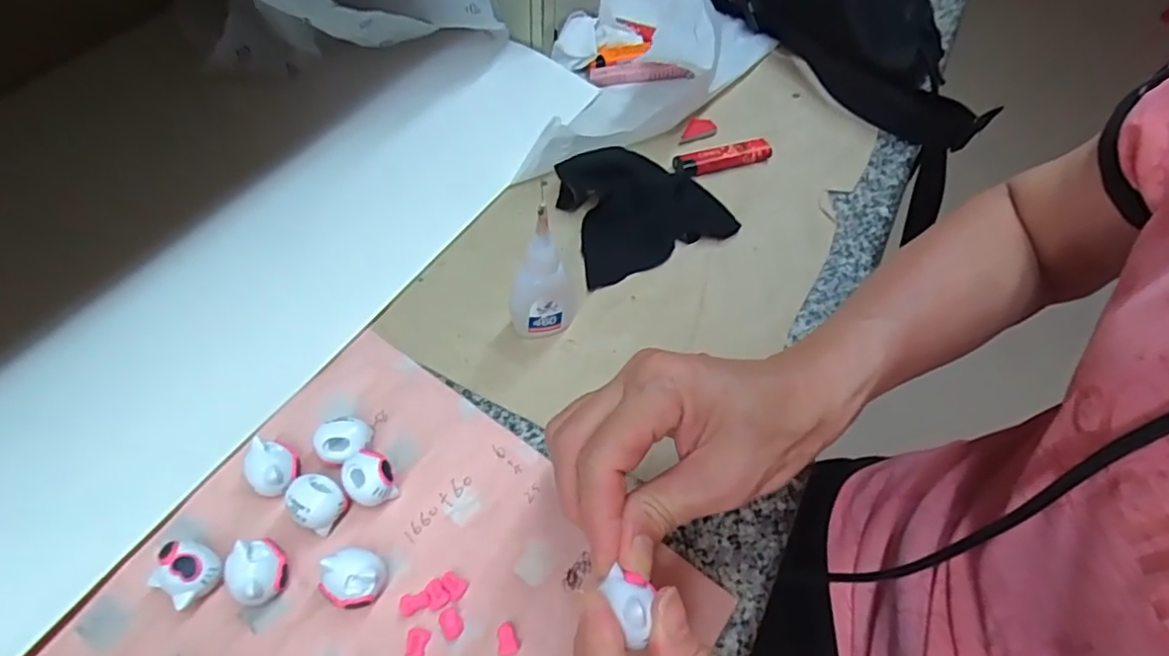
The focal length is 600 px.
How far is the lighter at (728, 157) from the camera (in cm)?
45.2
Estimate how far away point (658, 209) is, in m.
0.392
